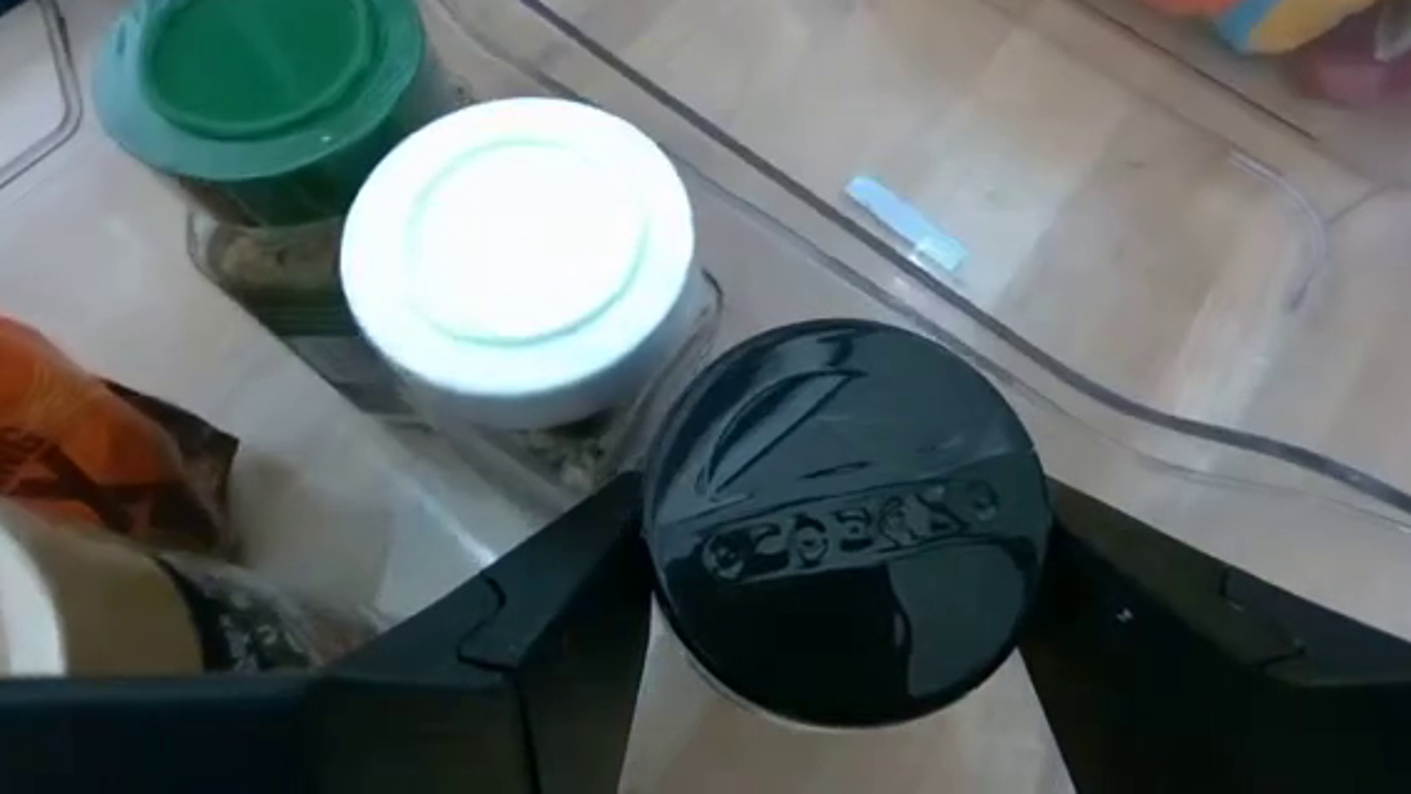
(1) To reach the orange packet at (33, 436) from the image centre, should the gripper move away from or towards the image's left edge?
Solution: Towards
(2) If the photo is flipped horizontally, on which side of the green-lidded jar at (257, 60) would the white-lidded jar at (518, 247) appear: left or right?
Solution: Left
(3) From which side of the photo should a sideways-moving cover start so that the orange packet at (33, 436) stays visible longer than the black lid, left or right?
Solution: Right
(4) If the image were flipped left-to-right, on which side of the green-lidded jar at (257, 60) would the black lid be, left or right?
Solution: Left
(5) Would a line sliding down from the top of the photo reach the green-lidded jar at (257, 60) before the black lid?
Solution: Yes
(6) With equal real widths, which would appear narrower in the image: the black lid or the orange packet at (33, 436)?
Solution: The orange packet
